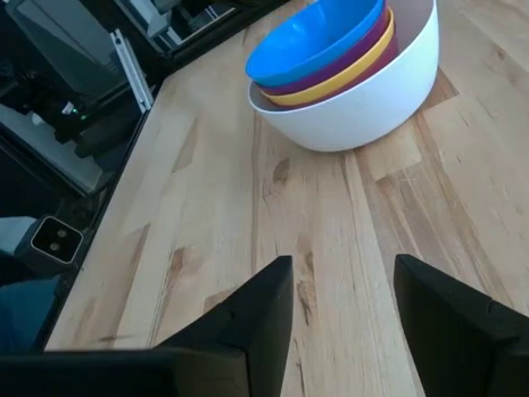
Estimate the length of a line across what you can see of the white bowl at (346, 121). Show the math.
True size: about 12.4 cm
Edge pixels: (280, 131), (438, 36)
Size in pixels = sqrt((438 - 280)^2 + (131 - 36)^2) = 184 px
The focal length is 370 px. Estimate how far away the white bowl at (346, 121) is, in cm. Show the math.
Distance from the camera = focal length * true size / size in pixels = 370 * 12.4 / 184 = 24.9 cm
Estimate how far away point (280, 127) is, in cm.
27.8
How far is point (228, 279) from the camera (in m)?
0.27
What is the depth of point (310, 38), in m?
0.33
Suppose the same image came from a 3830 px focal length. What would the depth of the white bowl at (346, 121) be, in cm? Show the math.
Distance from the camera = focal length * true size / size in pixels = 3830 * 12.4 / 184 = 258.1 cm
